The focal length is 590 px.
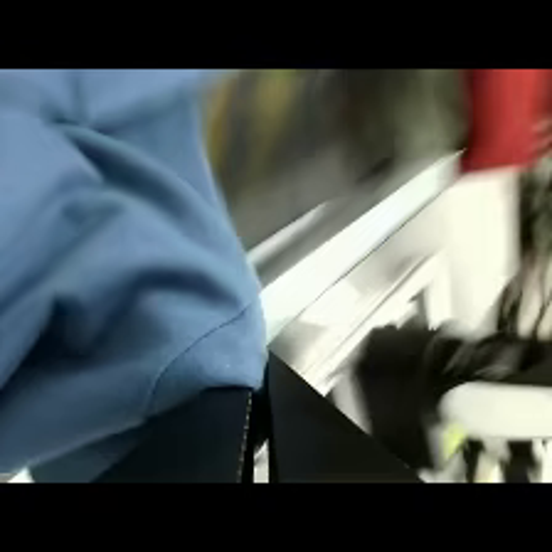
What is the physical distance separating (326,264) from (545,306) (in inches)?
29.26

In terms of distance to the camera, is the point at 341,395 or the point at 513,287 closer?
the point at 341,395

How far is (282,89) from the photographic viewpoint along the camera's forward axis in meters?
0.484

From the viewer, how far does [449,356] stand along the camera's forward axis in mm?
558

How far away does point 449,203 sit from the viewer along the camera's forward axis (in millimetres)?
773

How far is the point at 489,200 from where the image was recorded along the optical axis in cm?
89.1

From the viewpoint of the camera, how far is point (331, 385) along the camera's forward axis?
55.5 centimetres

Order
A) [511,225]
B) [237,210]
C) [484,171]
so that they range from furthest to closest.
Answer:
[511,225] > [484,171] > [237,210]

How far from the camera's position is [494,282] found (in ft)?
3.008

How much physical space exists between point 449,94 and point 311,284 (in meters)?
0.240

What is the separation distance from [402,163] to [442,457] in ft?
1.039

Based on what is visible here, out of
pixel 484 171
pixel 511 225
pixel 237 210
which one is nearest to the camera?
pixel 237 210

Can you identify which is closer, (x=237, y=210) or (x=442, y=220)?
(x=237, y=210)

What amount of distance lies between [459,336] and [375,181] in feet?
0.589

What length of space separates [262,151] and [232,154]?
3.6 cm

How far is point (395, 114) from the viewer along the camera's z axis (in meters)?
0.615

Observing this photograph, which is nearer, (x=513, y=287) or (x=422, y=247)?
(x=422, y=247)

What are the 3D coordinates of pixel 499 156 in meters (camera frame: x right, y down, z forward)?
(0.252, -0.135, 0.618)

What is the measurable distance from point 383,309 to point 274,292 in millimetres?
182

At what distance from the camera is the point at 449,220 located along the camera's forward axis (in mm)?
776

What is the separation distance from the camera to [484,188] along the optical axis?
0.871 m

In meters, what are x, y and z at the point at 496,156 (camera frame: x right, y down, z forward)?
(0.250, -0.135, 0.618)

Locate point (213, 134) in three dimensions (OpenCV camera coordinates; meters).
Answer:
(-0.032, -0.109, 0.426)
